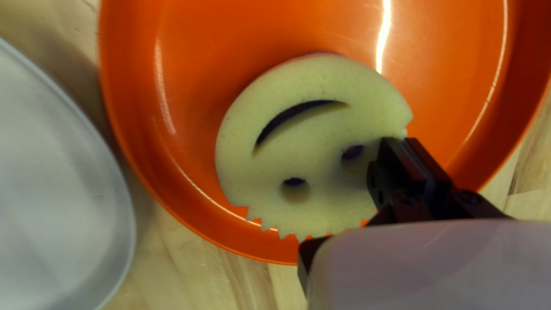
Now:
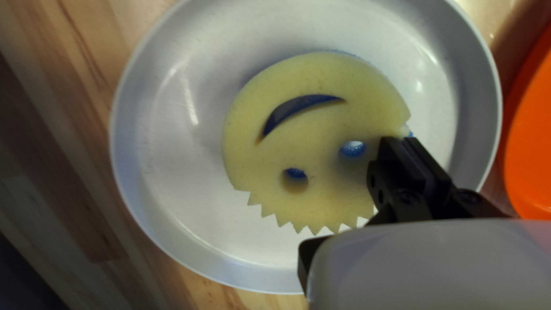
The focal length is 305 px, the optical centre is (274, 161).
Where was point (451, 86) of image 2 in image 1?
[53, 93]
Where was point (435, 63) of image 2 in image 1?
[11, 65]
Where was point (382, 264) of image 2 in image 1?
on the gripper
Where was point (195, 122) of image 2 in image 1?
out of view
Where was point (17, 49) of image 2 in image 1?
out of view
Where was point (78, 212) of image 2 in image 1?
out of view
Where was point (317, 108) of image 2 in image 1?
moved
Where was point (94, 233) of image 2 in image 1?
out of view
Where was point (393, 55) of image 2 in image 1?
out of view
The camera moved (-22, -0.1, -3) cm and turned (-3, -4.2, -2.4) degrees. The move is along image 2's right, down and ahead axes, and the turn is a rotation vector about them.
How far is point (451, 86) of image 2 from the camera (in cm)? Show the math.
Same point in image 1: (53, 93)
Lens distortion: small
Corrected for the turn = (53, 93) rotated by (3, 4.2, 2.4) degrees = (86, 71)
Disparity in x = 86 - 451 = -365 px
Pixels from centre = 86 - 274 = -188 px
Depth = (focal length * move right - pixels from centre * move ahead) / disparity = (305 * (-22) - (-188) * (-3)) / (-365) = (-6710 - 564) / (-365) = -7274 / (-365) = 19.9 cm
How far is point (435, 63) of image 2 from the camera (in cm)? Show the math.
Same point in image 1: (11, 65)
Lens distortion: small
Corrected for the turn = (11, 65) rotated by (3, 4.2, 2.4) degrees = (48, 43)
Disparity in x = 48 - 435 = -387 px
Pixels from centre = 48 - 274 = -226 px
Depth = (focal length * move right - pixels from centre * move ahead) / disparity = (305 * (-22) - (-226) * (-3)) / (-387) = (-6710 - 678) / (-387) = -7388 / (-387) = 19.1 cm
